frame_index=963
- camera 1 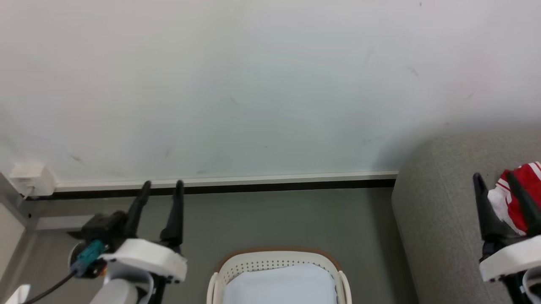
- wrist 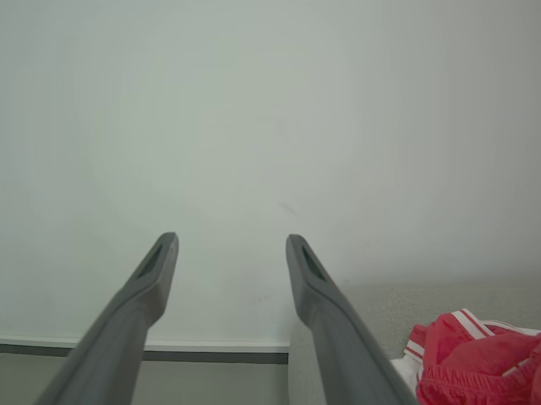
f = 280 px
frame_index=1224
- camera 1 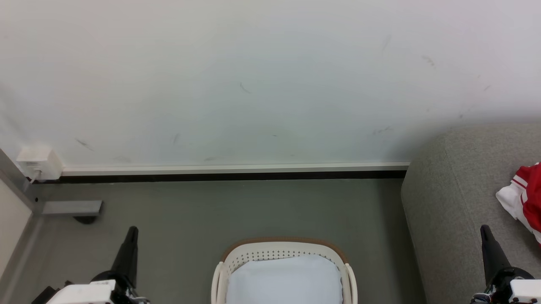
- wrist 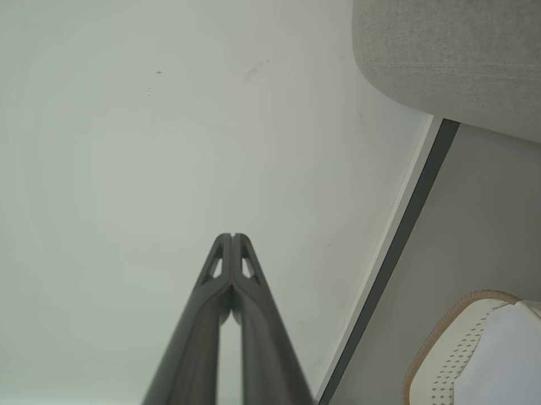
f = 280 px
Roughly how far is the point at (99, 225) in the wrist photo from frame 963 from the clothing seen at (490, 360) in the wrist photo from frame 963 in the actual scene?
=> 26.2 inches
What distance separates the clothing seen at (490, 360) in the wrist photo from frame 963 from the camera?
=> 8.7 inches
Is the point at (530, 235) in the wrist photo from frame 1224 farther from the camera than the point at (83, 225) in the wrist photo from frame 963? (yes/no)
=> No
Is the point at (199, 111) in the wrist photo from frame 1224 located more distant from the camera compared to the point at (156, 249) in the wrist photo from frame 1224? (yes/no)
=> No
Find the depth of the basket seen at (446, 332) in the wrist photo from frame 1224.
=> 15.7 inches
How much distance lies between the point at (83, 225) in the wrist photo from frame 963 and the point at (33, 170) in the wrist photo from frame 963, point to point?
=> 6.0 inches
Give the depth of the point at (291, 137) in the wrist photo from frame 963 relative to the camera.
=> 20.6 inches
